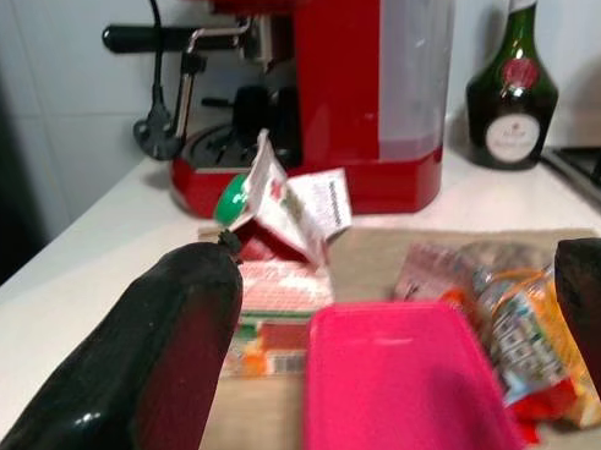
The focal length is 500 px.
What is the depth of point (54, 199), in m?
0.66
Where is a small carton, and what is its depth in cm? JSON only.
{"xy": [284, 204], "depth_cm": 23.9}
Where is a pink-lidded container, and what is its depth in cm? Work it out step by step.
Location: (410, 394)
Endpoints: (302, 398), (502, 398)
Size in the image = 502 - 302 = 200 px
Real size ≈ 6.6 cm
Distance = focal length · real size / size in the image = 500 · 6.6 / 200 = 16.5 cm
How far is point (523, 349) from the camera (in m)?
0.22
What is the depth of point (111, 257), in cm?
38.4
